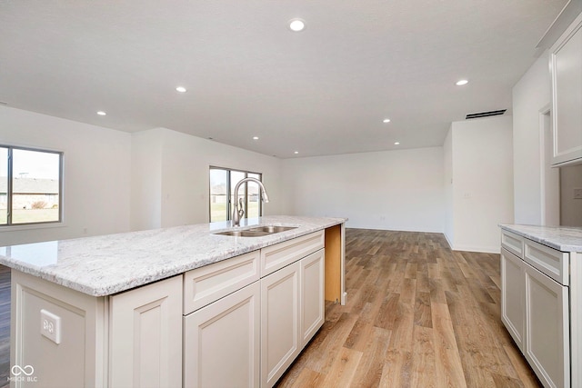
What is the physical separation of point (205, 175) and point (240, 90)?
11.6 feet

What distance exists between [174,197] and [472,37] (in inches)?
222

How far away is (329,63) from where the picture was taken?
269cm

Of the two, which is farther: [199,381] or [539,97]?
[539,97]

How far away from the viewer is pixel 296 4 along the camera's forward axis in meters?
1.87

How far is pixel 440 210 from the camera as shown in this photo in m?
7.35

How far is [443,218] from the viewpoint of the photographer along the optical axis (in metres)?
7.18

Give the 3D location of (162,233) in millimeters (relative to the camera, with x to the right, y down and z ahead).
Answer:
(-832, 253, 1597)

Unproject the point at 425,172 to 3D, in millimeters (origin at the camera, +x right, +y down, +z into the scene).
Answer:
(4070, -662, 7496)

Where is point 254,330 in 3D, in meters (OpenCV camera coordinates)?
(-0.18, 0.68, 1.23)

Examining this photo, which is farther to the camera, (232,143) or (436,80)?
(232,143)

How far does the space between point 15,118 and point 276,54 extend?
476 centimetres

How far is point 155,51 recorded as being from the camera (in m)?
2.49

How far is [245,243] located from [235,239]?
0.14 m

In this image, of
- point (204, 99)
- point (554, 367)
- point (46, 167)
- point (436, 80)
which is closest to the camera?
point (554, 367)

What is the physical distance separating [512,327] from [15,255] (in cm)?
289

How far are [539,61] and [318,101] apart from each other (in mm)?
2489

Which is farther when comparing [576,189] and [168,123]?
[168,123]

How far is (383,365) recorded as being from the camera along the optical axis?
5.37 ft

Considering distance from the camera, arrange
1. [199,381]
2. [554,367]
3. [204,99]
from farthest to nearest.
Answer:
[204,99] → [554,367] → [199,381]

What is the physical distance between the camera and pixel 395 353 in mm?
1761

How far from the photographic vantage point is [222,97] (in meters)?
3.67

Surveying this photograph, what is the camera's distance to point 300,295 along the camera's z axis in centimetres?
167
